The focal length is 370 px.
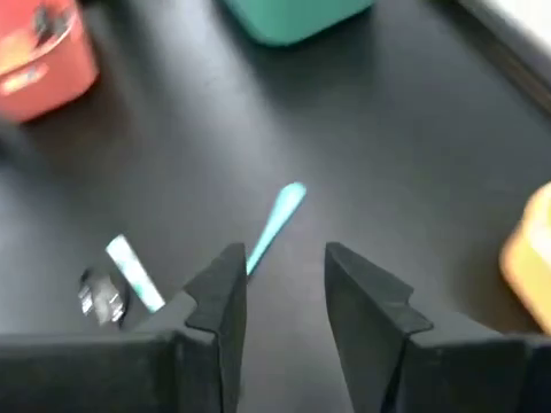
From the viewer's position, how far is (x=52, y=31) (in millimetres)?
483

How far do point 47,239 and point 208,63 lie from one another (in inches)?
10.43

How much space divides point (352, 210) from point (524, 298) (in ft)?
0.454

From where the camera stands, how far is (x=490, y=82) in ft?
1.242

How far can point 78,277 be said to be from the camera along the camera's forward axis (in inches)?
13.36

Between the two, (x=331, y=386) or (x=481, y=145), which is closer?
(x=331, y=386)

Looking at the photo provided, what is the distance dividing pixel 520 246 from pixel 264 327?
19.3 cm

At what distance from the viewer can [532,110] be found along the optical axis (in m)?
0.359

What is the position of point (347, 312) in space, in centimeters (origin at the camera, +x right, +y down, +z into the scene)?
(1.6, 2.4, 8.8)

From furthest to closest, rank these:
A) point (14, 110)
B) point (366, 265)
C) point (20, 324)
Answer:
point (14, 110) → point (20, 324) → point (366, 265)

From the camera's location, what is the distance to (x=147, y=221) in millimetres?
356

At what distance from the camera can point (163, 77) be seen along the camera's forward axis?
0.439 m

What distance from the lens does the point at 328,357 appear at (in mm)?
287

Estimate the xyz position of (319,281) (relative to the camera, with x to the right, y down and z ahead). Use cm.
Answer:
(3.6, 6.2, 31.2)

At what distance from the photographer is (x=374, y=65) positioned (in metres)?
0.405

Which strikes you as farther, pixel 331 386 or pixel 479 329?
pixel 331 386

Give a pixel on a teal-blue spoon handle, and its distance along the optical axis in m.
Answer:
(273, 224), 0.338 m

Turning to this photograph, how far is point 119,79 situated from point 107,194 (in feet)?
0.535
